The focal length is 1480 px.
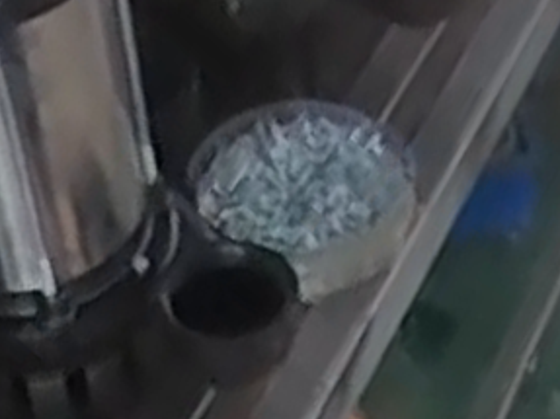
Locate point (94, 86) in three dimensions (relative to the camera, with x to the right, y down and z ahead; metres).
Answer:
(-0.091, -0.061, 0.730)

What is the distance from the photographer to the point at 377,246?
924 mm

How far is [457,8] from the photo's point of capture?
1048mm

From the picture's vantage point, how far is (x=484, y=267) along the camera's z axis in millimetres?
2088

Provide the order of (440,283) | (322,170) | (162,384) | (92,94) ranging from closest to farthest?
(92,94)
(162,384)
(322,170)
(440,283)

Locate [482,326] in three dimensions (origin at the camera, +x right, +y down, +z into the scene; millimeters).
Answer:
(278, 160, 2028)

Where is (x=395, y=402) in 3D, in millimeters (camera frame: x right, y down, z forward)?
(149, 250, 1920)

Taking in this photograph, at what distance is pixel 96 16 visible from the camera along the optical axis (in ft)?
2.33

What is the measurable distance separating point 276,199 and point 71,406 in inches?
7.56

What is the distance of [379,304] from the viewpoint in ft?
2.95

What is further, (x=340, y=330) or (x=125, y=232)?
(x=340, y=330)

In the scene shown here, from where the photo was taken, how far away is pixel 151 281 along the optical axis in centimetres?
77.8

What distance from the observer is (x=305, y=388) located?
2.794ft

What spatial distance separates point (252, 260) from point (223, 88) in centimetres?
22.1

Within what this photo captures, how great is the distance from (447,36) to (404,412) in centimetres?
95.8

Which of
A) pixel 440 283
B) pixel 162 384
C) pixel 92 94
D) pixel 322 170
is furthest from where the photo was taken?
pixel 440 283

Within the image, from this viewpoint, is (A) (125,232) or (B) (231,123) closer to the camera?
(A) (125,232)

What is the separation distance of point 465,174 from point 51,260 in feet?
1.06

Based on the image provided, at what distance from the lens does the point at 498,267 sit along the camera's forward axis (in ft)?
6.91

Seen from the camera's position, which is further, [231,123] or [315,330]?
[231,123]

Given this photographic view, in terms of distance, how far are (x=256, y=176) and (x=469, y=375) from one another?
108.3cm

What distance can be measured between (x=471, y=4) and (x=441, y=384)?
967mm

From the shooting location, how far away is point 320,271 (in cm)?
87.3
